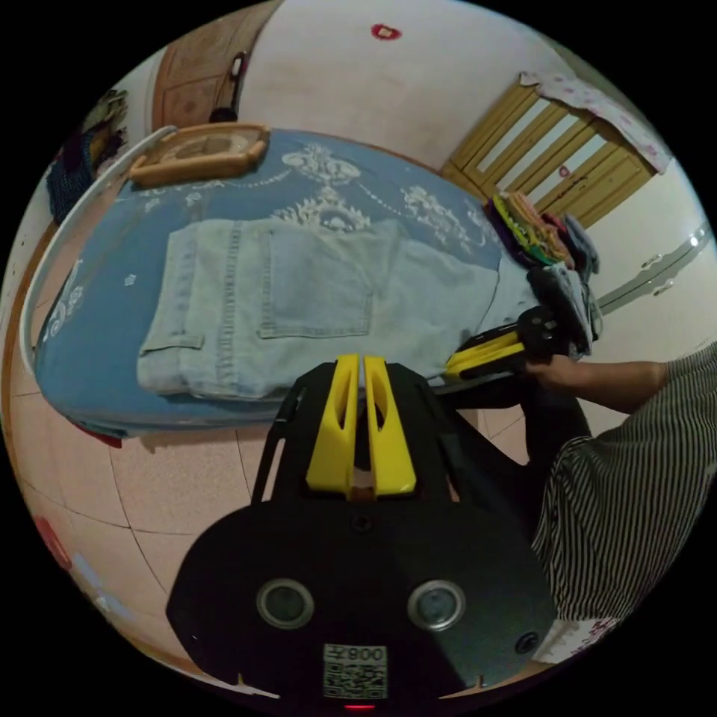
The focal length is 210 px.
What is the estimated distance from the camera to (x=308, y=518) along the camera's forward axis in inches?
1.90

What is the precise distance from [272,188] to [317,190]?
4.99 inches

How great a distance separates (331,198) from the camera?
0.459 metres

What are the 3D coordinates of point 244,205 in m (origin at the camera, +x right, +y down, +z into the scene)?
(-0.276, -0.376, 0.352)

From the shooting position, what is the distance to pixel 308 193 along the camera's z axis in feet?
1.422

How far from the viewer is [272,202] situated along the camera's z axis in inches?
15.13

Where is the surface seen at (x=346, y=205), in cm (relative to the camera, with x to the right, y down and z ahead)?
(-4.7, -43.7, 47.0)

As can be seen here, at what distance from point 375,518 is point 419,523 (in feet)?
0.041

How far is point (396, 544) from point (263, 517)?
0.038m

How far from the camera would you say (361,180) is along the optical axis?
1.766 ft

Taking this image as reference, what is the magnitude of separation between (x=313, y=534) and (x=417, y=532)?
0.028 meters

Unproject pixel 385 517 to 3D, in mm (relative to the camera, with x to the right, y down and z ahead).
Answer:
(6, 42, 49)

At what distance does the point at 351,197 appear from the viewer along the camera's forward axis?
489mm

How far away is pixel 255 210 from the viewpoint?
1.181 ft

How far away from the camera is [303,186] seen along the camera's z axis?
1.430ft

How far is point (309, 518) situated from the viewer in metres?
0.048
